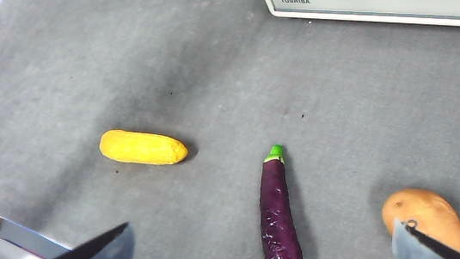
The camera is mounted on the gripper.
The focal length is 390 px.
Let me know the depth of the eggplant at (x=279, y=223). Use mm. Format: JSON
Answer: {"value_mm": 411}
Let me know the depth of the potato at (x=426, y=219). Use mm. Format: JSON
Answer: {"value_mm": 352}
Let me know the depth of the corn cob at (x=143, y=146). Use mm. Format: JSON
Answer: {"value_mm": 505}
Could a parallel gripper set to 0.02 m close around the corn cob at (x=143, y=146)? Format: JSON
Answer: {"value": false}
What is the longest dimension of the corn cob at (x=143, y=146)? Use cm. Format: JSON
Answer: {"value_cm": 12.5}
